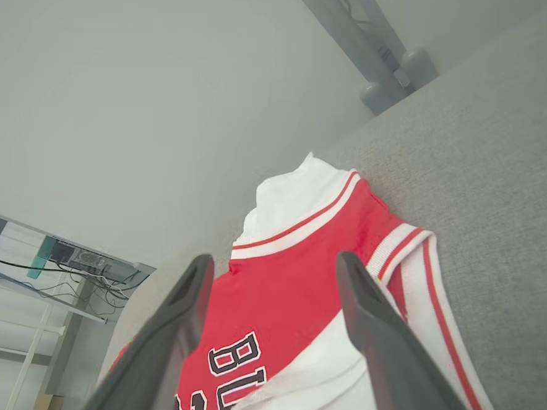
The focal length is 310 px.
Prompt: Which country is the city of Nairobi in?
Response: Kenya

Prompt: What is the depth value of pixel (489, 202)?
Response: about 0.157 meters

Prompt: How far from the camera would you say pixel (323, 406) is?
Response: about 0.154 meters

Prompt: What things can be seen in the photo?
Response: A jersey, gripper fingers, a grey surface, cables and a grey metal post

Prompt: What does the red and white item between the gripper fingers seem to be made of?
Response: Fabric

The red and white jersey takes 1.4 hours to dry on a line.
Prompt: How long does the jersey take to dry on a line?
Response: 1.4 hours

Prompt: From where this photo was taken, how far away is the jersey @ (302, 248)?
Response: about 0.230 meters

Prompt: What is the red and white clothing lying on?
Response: A grey surface

